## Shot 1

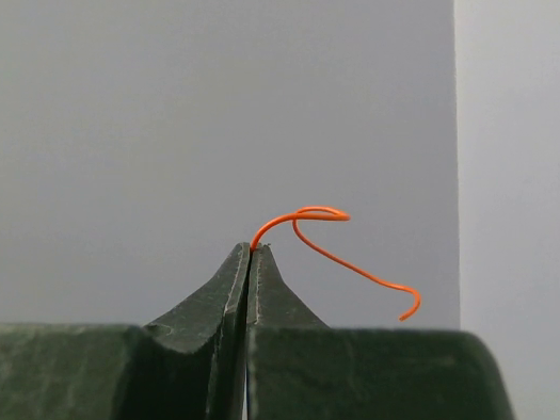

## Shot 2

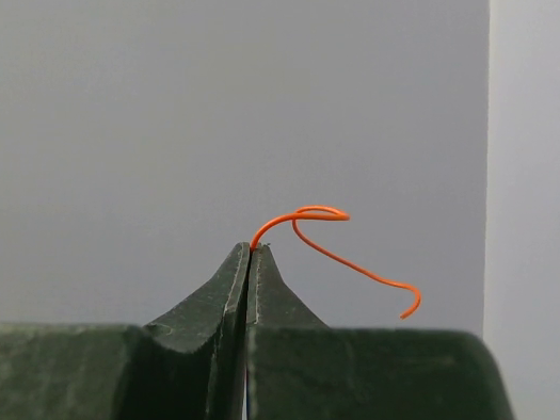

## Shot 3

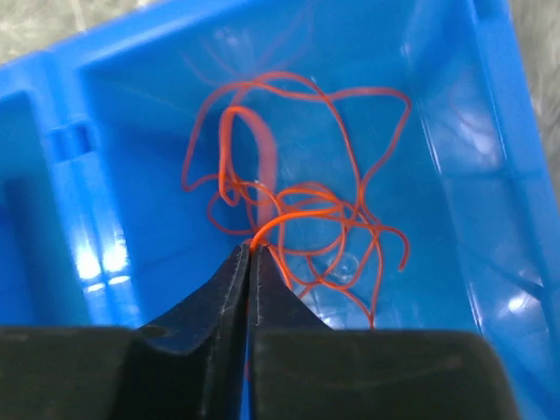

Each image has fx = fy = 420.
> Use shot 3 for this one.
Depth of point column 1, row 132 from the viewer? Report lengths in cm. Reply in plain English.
About 19.0 centimeters from the camera.
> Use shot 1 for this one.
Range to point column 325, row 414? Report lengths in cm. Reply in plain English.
Estimated at 3.0 centimeters.
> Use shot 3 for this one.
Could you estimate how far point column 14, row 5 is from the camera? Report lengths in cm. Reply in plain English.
About 27.6 centimeters.
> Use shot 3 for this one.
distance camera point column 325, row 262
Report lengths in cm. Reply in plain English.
I'd estimate 24.7 centimeters.
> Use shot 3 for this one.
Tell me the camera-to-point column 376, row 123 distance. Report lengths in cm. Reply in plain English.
Close to 23.5 centimeters.
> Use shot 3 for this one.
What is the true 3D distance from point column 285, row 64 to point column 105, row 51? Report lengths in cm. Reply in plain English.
Close to 8.7 centimeters.
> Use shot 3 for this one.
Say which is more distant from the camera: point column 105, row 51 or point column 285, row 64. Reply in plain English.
Farther: point column 285, row 64
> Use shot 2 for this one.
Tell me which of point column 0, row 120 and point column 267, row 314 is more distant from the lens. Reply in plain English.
It would be point column 0, row 120.
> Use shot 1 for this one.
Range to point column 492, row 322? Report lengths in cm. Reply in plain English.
65.7 centimeters or so.
